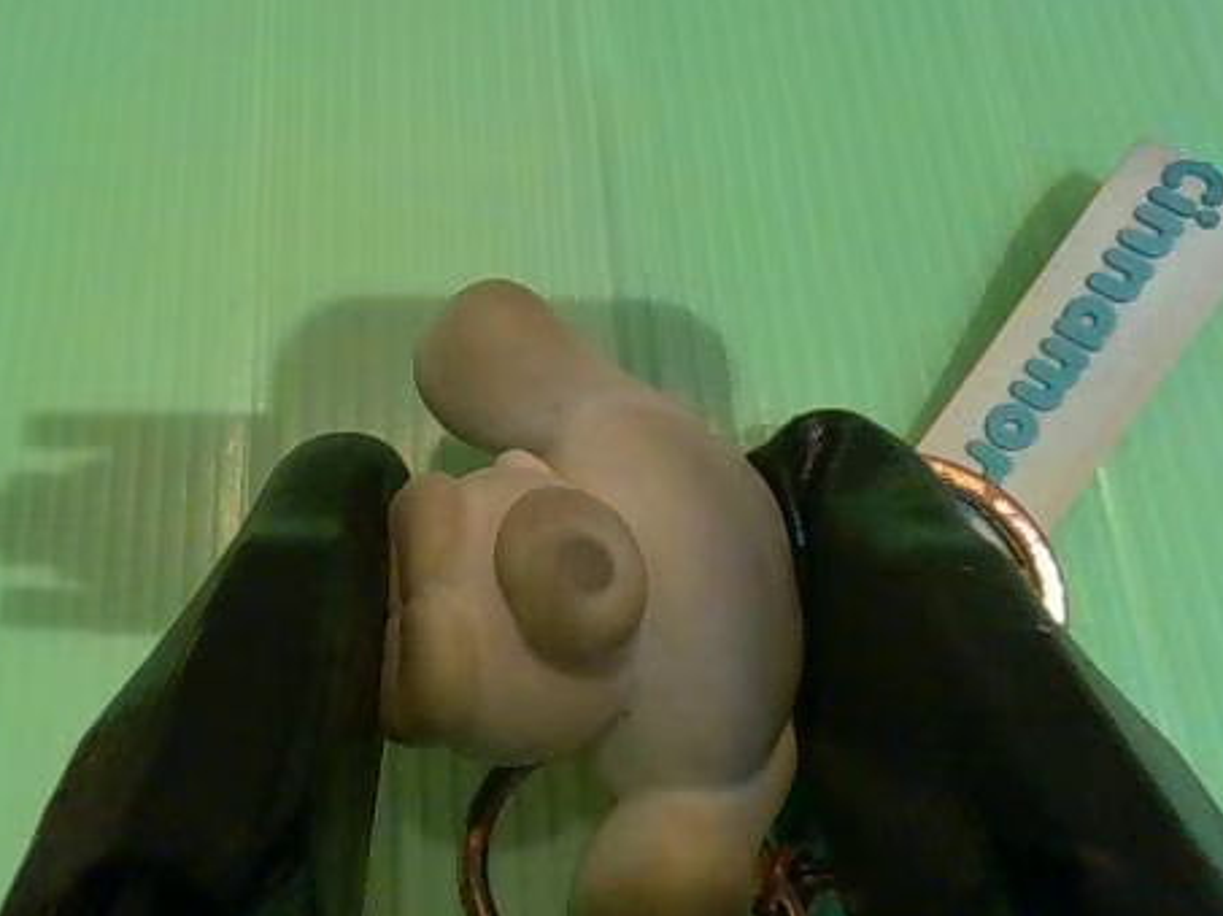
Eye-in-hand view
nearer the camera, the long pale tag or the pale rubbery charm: The pale rubbery charm
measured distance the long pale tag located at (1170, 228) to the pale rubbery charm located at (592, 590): 8 centimeters
